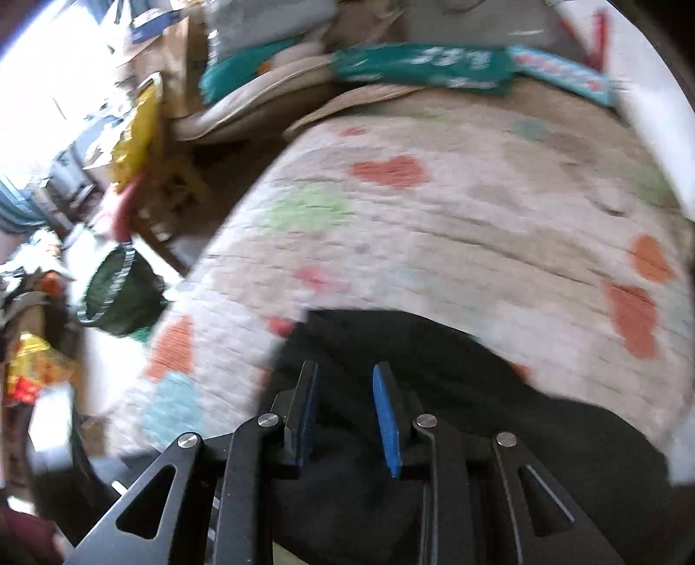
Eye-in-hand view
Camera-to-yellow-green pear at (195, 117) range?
The camera can't see the yellow-green pear from here.

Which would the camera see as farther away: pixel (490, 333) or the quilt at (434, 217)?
The quilt at (434, 217) is further away.

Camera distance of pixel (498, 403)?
It's roughly 13.8 cm from the lens.

